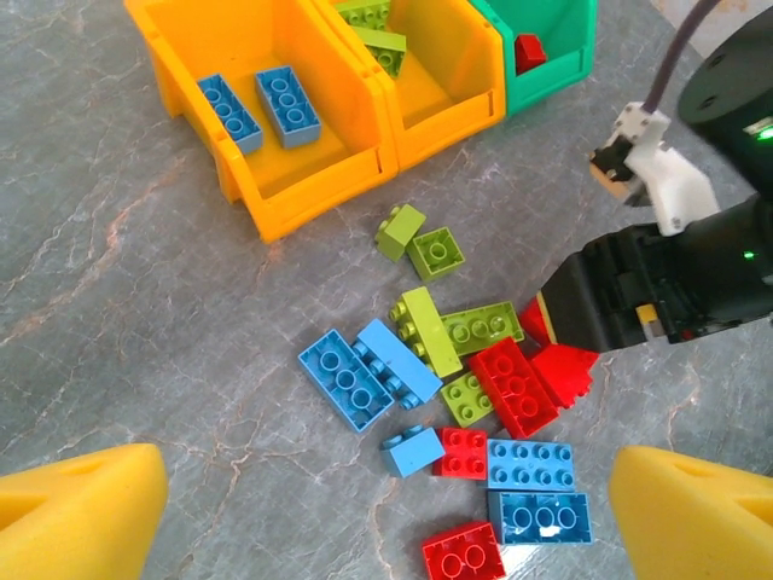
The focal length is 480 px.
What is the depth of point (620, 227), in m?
0.44
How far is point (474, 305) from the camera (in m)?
0.38
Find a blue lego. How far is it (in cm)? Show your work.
Location: (243, 127)
Edge pixels: (206, 77), (258, 149)
Span in pixels = √((258 - 206)² + (149 - 77)²) = 89 px
Physical span ≈ 6.9 cm
Distance from the camera = focal length × physical span / span in pixels = 480 × 6.9 / 89 = 37.2 cm
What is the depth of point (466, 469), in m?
0.31
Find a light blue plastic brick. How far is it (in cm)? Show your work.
Location: (331, 363)
Edge pixels: (314, 344), (376, 418)
Span in pixels = √((376 - 314)² + (418 - 344)²) = 97 px
Physical span ≈ 6.5 cm
Distance from the camera = focal length × physical span / span in pixels = 480 × 6.5 / 97 = 32.2 cm
